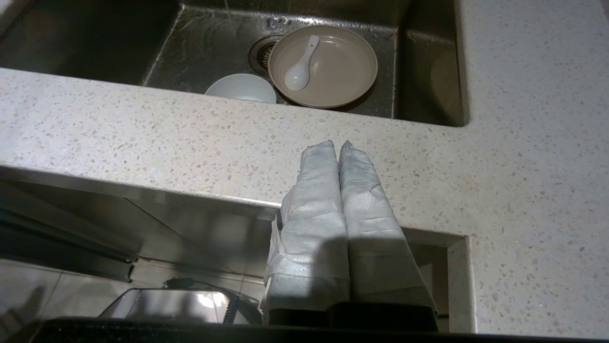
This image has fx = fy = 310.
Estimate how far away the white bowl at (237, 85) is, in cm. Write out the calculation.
Real size ≈ 10.7 cm
Edge pixels: (214, 82), (273, 90)
Apparent size = √((273 - 214)² + (90 - 82)²) = 60 px
Depth = focal length × real size / apparent size = 310 × 10.7 / 60 = 55.3 cm
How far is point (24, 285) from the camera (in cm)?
103.5
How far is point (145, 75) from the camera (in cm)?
61.4
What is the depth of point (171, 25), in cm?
67.2
